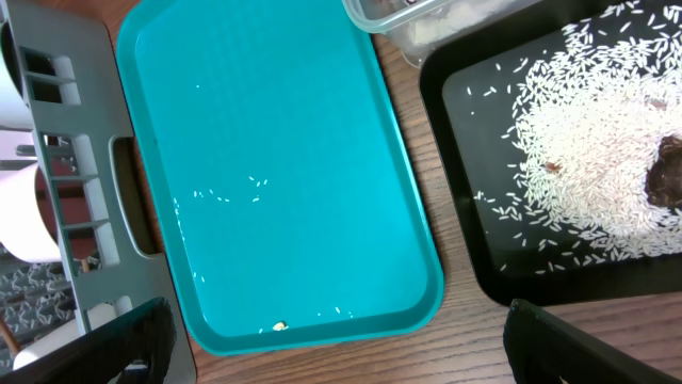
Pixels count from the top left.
Input: is the gripper right of the teal serving tray @ (x=302, y=254)
Output: yes
Input: Determine whether the black tray @ (x=645, y=276) is within 20 cm of the end-effector fingertips.
Output: no
Input: would 10 cm of forward travel leave the gripper short of the teal serving tray @ (x=302, y=254)
Output: yes
